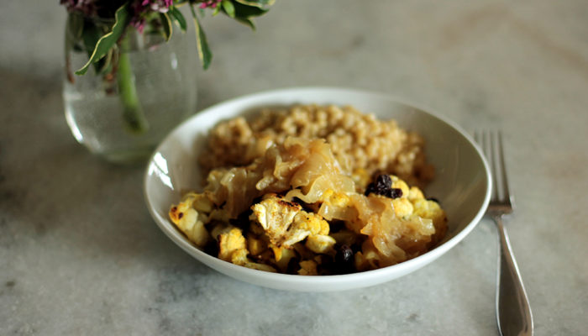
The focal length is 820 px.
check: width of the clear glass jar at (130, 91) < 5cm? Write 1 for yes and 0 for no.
0
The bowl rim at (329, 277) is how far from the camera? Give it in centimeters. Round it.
45cm
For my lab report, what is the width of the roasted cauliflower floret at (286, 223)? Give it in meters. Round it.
0.05m
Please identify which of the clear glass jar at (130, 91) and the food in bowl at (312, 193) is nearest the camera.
The food in bowl
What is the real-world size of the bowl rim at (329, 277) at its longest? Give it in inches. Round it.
8in
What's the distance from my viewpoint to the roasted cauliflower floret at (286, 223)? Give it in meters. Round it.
0.47m
